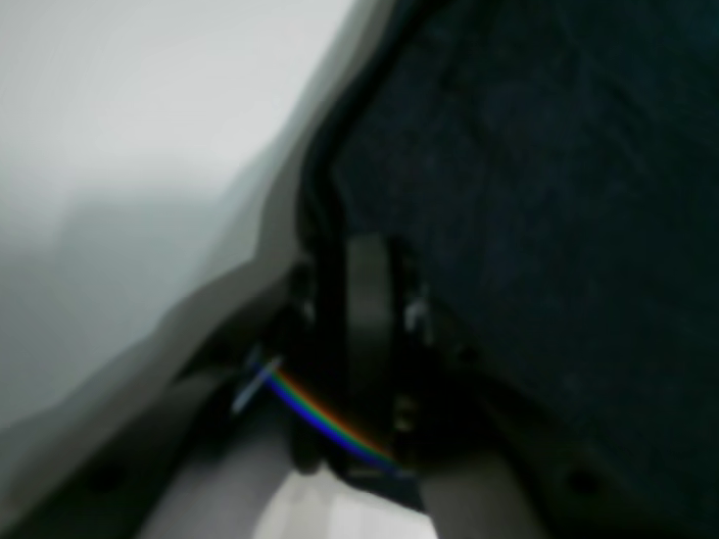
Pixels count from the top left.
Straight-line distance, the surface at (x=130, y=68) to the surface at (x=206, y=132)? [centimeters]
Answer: about 2.2 cm
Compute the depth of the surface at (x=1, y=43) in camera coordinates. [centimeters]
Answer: about 11.8 cm
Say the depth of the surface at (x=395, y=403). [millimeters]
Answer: about 98 mm
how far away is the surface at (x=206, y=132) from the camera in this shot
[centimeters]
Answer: about 12.6 cm
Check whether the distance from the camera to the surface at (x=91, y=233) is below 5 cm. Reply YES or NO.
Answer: NO
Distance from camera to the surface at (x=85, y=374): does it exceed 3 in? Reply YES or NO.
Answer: YES
